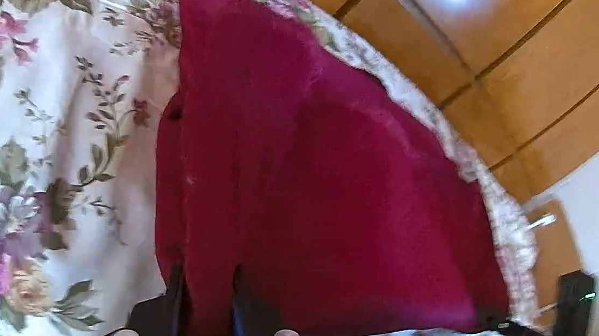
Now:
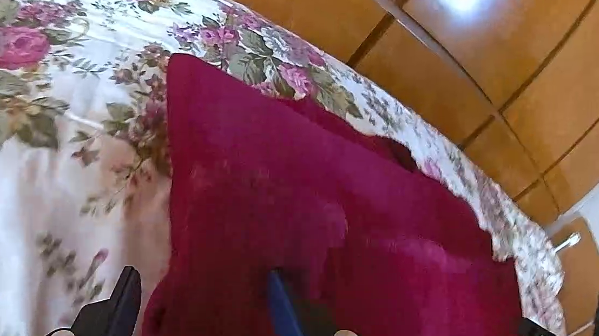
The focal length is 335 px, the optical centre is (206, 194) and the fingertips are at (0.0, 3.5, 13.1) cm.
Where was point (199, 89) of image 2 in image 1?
out of view
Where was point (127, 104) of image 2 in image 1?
[145, 0]
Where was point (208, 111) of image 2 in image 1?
[214, 3]
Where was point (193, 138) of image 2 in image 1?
[201, 20]
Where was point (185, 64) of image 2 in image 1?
out of view
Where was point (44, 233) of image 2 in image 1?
[81, 57]
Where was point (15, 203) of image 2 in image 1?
[60, 37]
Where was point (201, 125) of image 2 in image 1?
[206, 9]
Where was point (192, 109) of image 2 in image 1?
[200, 2]
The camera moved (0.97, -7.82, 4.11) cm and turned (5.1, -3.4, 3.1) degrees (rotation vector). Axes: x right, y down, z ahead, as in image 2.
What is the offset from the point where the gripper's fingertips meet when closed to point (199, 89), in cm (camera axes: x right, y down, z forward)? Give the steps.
Same point in image 1: out of view, so can't triangulate
Depth ≈ 20.9 cm
Right of the camera ≈ -0.4 cm
Down from the camera ≈ -6.8 cm
From the fingertips = (right, down, depth) − fingertips = (-0.4, -6.8, 20.9) − (0.0, 3.5, 13.1) = (-0.4, -10.3, 7.8) cm
Between the fingers? no
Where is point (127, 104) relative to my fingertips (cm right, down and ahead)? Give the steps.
Same point in image 1: (145, 0)
Lens distortion: too large to triangulate
Depth ≈ 22.4 cm
Right of the camera ≈ -5.5 cm
Down from the camera ≈ -6.3 cm
From the fingertips = (right, down, depth) − fingertips = (-5.5, -6.3, 22.4) − (0.0, 3.5, 13.1) = (-5.5, -9.8, 9.3) cm
Between the fingers? no
